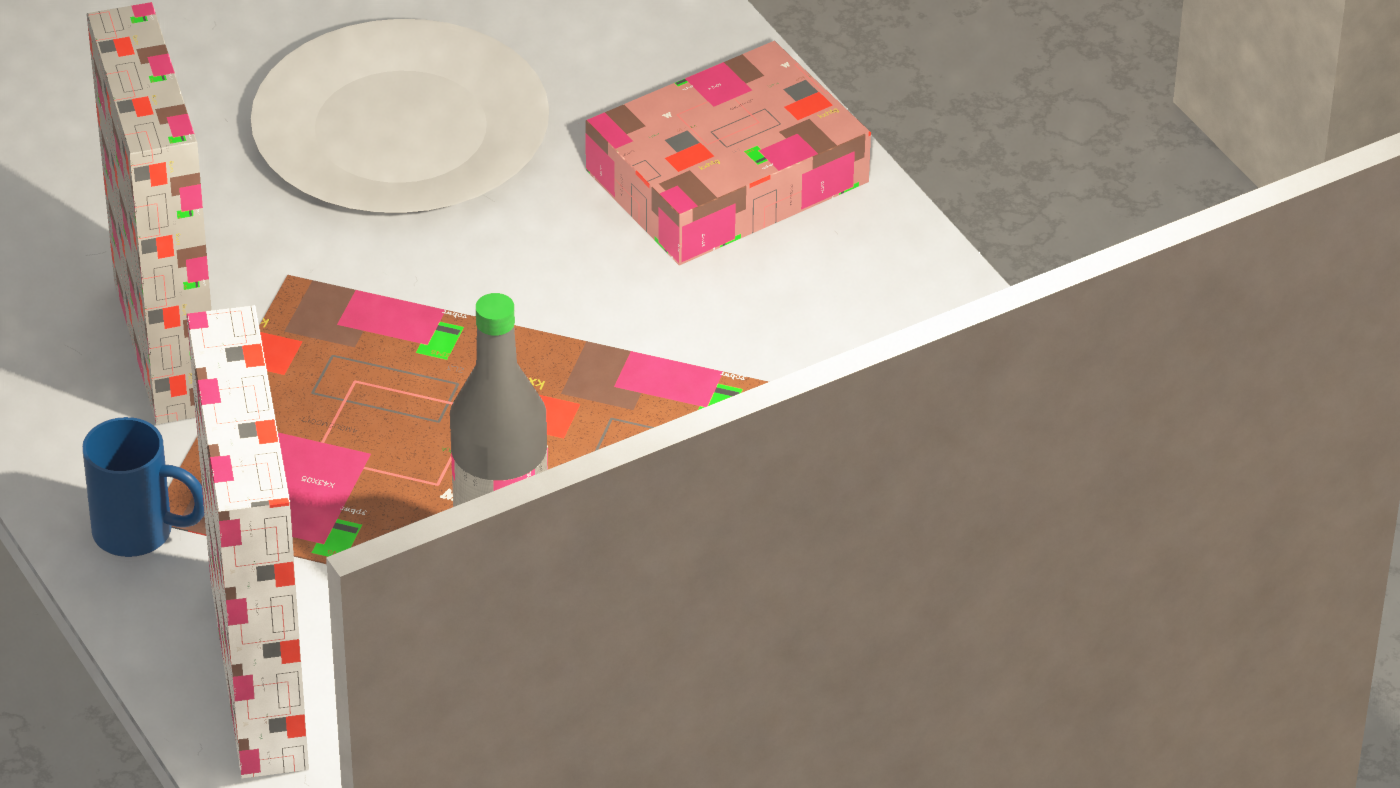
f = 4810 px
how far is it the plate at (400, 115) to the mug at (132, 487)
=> approx 0.59m
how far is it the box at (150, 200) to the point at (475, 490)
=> approx 0.36m
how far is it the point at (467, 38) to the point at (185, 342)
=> approx 0.53m
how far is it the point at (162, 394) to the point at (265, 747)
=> approx 0.41m
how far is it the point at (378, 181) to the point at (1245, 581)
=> approx 0.96m
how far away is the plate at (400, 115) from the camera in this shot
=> Approximately 4.31m.
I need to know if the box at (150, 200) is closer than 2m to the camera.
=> No.
